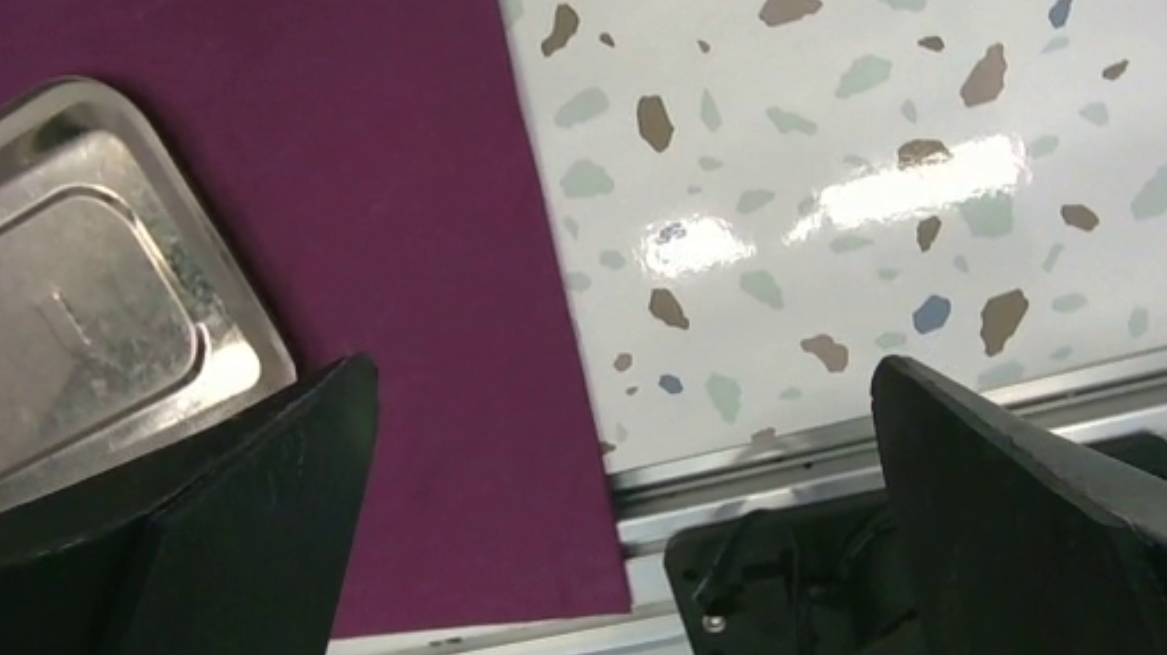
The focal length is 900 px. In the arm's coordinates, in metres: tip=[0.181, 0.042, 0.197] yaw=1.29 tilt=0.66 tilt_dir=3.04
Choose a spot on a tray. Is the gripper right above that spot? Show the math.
Tray: at (46, 314)
Where the gripper would land: (702, 203)
Offset right in the picture ≈ -0.277 m
Offset up in the picture ≈ -0.052 m
Picture right, in the arm's axes = (cos(yaw), sin(yaw)) = (cos(1.29), sin(1.29)) = (0.277, 0.961)
Picture up, in the arm's axes = (-sin(yaw), cos(yaw)) = (-0.961, 0.277)
Move = offset right * picture right + offset up * picture up = -0.277 * (0.277, 0.961) + (-0.052) * (-0.961, 0.277) = (-0.027, -0.281) m
New position = tip + move = (0.181, 0.042) + (-0.027, -0.281) = (0.154, -0.239) m
Length of the move = sqrt((-0.027)^2 + (-0.281)^2) = 0.282 m
Lined up (within 0.02 m)? 0.282 >= 0.02, so no
